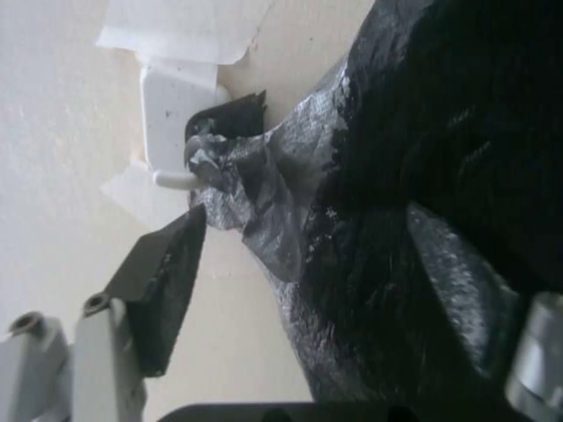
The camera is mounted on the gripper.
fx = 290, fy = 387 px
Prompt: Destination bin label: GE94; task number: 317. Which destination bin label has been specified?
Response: The specified destination bin label is GE94.

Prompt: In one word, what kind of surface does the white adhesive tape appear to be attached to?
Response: Wall

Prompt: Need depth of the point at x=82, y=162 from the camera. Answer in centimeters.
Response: about 21.8 cm

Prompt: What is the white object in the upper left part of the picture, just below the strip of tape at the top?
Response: A white hook.

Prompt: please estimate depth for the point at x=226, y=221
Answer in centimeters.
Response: about 14.5 cm

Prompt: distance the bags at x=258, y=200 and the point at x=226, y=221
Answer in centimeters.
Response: about 1.9 cm

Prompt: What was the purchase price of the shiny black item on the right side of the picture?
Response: Cannot be determined from the photo.

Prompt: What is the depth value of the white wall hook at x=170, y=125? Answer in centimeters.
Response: about 16.4 cm

